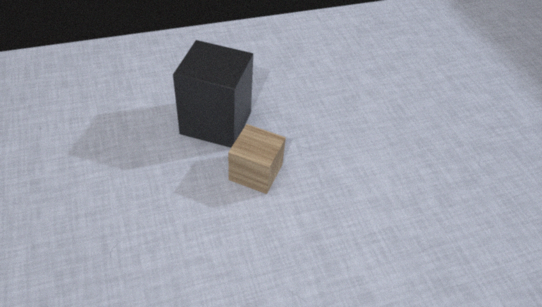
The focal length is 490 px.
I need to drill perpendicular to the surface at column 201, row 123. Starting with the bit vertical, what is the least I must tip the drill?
90 deg
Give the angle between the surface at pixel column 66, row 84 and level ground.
0 deg
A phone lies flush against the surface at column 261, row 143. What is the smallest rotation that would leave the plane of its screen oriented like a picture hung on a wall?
90 deg
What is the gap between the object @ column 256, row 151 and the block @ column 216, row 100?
0.8 centimetres
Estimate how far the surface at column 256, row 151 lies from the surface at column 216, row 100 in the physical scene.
4.2 centimetres
